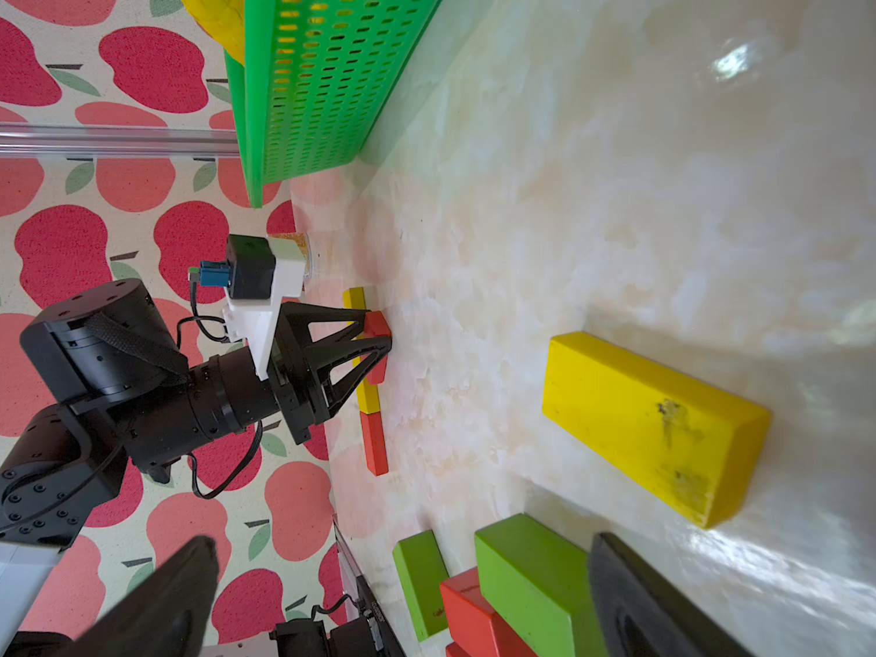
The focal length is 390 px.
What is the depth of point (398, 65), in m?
0.237
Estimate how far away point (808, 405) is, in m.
0.090
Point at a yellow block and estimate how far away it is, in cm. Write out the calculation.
Location: (679, 433)
Edge pixels: (625, 473), (669, 368)
Size in the image = sqrt((669 - 625)^2 + (473 - 368)^2) = 114 px
Physical size ≈ 3.2 cm
Depth = focal length * physical size / size in the image = 390 * 3.2 / 114 = 10.9 cm
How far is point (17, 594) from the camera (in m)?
0.263
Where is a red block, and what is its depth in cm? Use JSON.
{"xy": [482, 632], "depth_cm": 19.0}
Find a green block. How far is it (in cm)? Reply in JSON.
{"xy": [532, 567], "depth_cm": 15.6}
